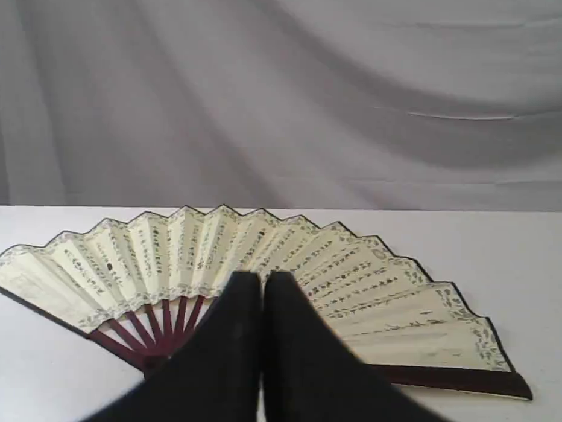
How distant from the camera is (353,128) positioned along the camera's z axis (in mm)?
1477

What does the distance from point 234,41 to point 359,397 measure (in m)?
1.377

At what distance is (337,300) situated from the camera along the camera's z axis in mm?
578

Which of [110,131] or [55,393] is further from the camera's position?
[110,131]

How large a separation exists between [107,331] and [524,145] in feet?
4.200

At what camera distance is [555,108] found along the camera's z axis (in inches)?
56.10

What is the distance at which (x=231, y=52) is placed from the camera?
137.7 centimetres

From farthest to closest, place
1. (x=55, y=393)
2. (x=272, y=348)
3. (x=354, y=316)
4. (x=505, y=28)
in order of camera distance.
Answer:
(x=505, y=28) > (x=354, y=316) > (x=55, y=393) > (x=272, y=348)

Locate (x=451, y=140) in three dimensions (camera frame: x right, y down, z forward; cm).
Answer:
(46.3, -19.2, 148.6)

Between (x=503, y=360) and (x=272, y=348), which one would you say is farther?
(x=503, y=360)

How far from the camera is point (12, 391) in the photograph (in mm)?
494

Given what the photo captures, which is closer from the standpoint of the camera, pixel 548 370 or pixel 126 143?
pixel 548 370

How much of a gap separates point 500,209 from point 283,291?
1.606 meters

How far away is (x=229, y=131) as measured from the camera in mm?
1481

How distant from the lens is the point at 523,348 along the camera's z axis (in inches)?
20.72

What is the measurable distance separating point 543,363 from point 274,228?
0.335m

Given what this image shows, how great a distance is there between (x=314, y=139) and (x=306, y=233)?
0.834m

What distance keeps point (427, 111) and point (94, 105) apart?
2.937 ft

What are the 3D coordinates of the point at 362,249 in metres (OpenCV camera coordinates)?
(0.097, 0.046, 0.660)

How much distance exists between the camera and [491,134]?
1.471 metres

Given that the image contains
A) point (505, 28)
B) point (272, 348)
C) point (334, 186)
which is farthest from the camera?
point (334, 186)

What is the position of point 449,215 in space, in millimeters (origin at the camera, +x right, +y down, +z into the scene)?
(225, 5, 738)

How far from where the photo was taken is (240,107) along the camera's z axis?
1449mm
